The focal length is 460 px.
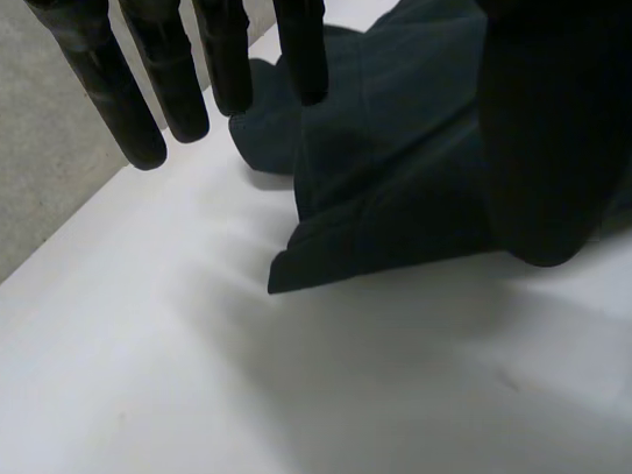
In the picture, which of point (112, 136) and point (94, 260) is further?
point (112, 136)

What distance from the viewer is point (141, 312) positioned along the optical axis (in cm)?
34.7

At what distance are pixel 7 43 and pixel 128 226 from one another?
0.763 ft

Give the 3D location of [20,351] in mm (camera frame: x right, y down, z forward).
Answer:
(-252, 97, 380)

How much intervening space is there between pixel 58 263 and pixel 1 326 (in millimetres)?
75

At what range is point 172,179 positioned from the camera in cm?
45.9

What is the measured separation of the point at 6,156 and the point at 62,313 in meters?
0.203

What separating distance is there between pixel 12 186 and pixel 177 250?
245 mm

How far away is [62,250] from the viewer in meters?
0.469

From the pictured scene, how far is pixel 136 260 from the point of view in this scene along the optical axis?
1.299 ft

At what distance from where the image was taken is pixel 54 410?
31.5cm

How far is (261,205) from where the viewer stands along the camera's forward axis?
36.2 centimetres

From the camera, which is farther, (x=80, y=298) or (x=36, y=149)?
(x=36, y=149)

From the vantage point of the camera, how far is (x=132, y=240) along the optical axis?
0.420 metres

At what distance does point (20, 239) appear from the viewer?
492 millimetres

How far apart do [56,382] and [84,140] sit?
0.958ft

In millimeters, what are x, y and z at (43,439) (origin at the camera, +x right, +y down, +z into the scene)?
(-182, 136, 301)

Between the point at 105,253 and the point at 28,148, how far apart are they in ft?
0.548

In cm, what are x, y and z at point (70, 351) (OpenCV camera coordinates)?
(-19.2, 8.9, 35.2)

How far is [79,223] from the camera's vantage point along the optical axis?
0.496 m

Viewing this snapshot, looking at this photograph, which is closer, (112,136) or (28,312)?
(28,312)
